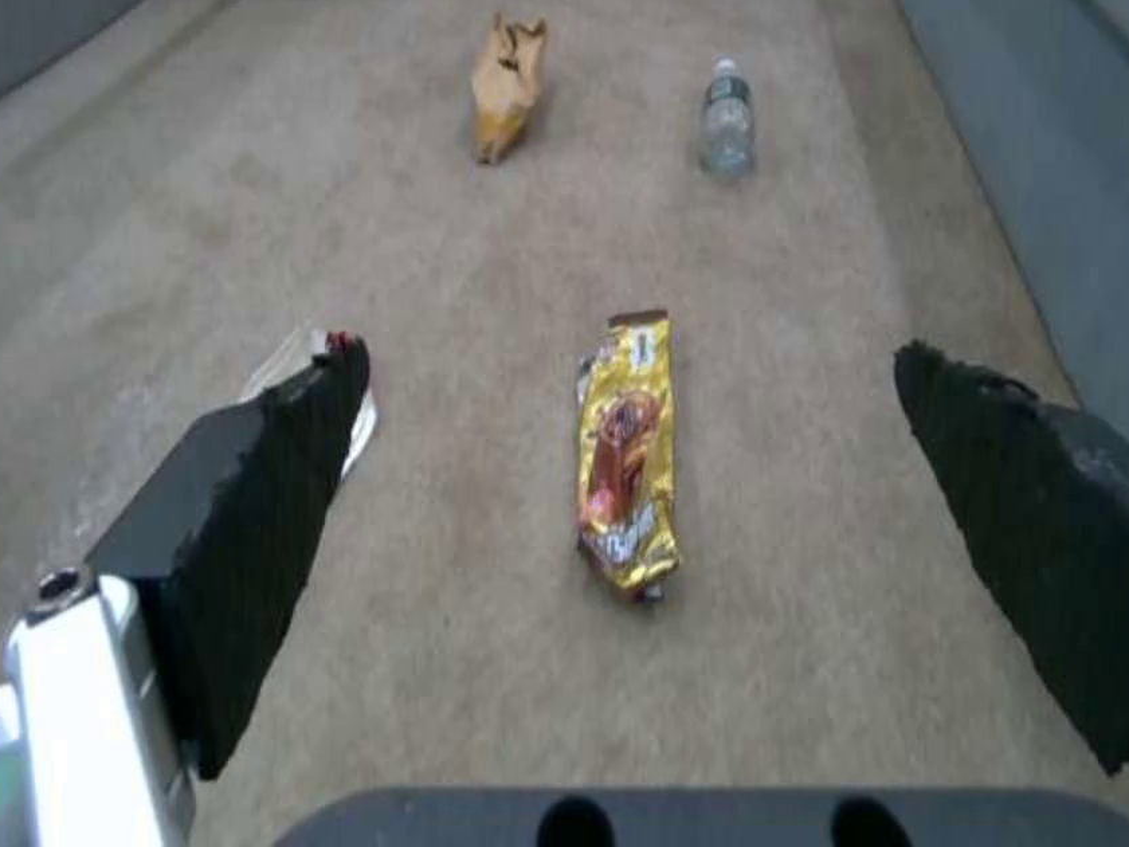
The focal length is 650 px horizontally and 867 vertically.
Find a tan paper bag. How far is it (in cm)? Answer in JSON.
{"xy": [506, 83], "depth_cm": 74.2}
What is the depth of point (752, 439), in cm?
48.3
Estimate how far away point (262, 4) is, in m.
1.058
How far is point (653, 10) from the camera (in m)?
1.006
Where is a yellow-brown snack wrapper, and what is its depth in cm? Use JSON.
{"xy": [627, 450], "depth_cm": 45.9}
